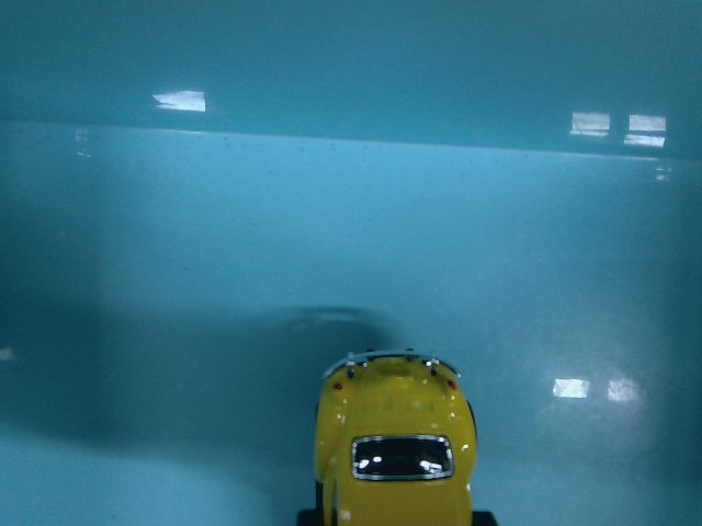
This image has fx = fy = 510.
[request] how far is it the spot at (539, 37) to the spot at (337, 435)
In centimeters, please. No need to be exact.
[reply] 10 cm or so.
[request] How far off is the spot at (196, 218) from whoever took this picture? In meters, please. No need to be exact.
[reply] That's 0.17 m.
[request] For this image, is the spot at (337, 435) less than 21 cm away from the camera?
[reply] Yep.
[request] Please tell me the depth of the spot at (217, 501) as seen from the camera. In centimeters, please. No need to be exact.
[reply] 17 cm from the camera.
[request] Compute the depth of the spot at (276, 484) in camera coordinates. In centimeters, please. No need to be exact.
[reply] It's 17 cm away.
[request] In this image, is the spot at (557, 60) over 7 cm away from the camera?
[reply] Yep.
